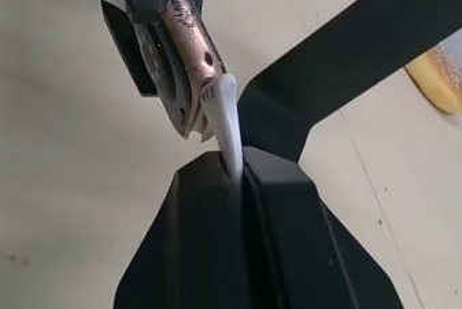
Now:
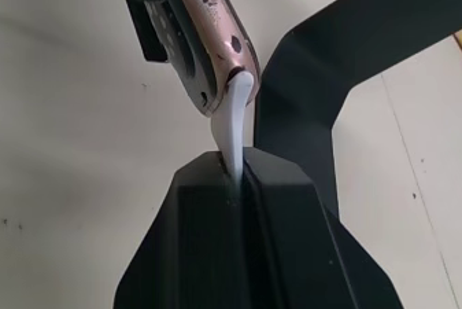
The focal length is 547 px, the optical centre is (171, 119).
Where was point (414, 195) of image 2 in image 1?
[380, 222]
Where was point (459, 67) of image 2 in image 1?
[415, 102]
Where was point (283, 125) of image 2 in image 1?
hidden
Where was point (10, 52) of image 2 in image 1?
[3, 111]
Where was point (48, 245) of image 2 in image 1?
[46, 278]
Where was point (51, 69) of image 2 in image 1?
[39, 124]
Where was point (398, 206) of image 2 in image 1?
[365, 232]
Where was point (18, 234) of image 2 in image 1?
[19, 269]
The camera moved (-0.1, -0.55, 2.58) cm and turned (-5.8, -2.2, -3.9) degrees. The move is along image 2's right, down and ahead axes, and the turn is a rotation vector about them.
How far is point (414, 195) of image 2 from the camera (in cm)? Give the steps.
In image 1: (380, 222)
Lens distortion: small
Corrected for the turn = (380, 222) rotated by (5.8, 2.2, 3.9) degrees = (395, 181)
Disparity in x = 395 − 414 = -19 px
Pixels from centre = 395 − 171 = 224 px
Depth = (focal length × move right − pixels from centre × move ahead) / disparity = (547 × (-0.1) − 224 × 2.58) / (-19) = (-54.7 − 577.92) / (-19) = -632.62 / (-19) = 33.3 cm
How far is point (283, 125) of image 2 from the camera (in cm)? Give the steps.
In image 1: hidden, so can't triangulate
Depth by eye ≈ 25.9 cm
